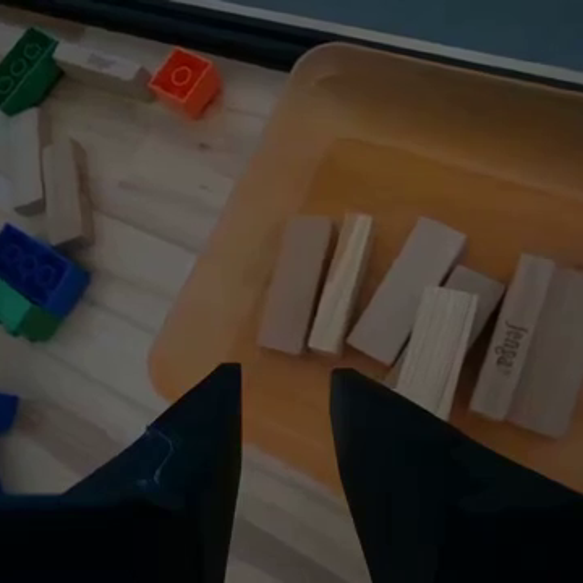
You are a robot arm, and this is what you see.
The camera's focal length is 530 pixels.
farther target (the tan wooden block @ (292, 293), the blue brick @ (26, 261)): The blue brick
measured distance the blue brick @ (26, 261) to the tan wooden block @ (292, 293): 16.7 cm
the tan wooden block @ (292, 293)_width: 2.5 cm
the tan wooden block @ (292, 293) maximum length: 7.5 cm
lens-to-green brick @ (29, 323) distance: 30.9 cm
